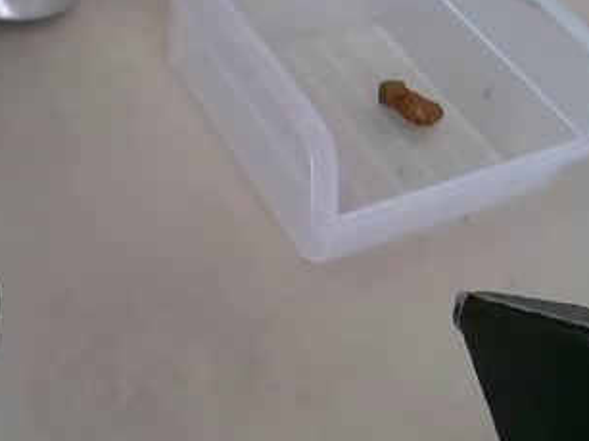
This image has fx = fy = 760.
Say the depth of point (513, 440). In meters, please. 0.095 m
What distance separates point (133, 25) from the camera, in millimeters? 274 mm
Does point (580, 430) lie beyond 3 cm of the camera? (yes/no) yes
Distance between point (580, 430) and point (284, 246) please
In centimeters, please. 14.8 cm
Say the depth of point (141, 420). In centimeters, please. 17.9 cm
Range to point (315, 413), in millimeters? 194 mm
